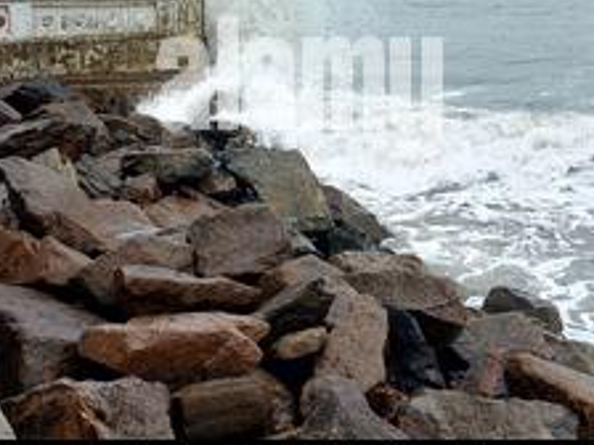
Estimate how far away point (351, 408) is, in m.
3.721
